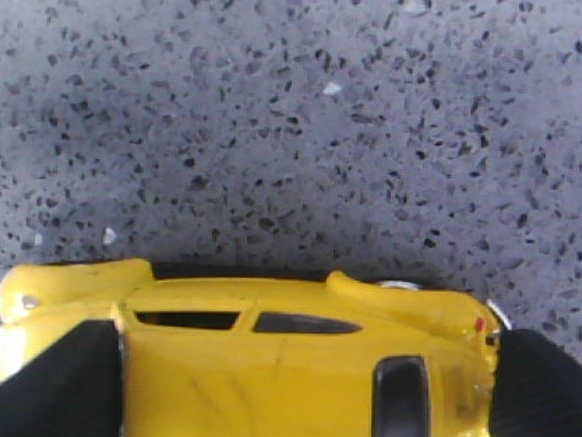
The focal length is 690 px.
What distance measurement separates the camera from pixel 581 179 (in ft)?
0.44

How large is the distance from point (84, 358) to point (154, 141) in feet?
0.21

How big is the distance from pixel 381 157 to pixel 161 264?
0.176 feet

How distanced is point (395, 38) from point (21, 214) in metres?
0.09

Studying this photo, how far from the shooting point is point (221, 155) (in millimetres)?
148

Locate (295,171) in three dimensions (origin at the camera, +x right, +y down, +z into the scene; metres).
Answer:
(0.001, -0.010, 0.145)

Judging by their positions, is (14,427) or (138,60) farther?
(138,60)

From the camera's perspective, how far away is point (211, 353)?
106 mm

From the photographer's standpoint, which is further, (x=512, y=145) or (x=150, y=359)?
(x=512, y=145)

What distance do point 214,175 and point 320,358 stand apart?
2.26 inches

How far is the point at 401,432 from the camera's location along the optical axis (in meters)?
0.10

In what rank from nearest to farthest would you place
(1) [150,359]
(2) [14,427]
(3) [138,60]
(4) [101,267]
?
(2) [14,427], (1) [150,359], (4) [101,267], (3) [138,60]

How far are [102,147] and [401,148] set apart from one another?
0.215 feet

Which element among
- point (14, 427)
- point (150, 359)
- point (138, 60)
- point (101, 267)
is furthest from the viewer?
point (138, 60)

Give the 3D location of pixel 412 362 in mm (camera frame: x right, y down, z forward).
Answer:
(19, 22, 106)

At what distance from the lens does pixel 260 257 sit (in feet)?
0.49

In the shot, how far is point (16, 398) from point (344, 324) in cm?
5.0

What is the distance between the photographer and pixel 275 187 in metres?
0.15

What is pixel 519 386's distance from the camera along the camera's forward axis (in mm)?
105

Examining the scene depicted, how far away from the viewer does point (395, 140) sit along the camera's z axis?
141 mm

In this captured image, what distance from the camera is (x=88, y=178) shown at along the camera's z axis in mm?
154

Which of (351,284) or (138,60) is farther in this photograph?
(138,60)

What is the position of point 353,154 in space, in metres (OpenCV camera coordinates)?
(0.013, -0.013, 0.143)
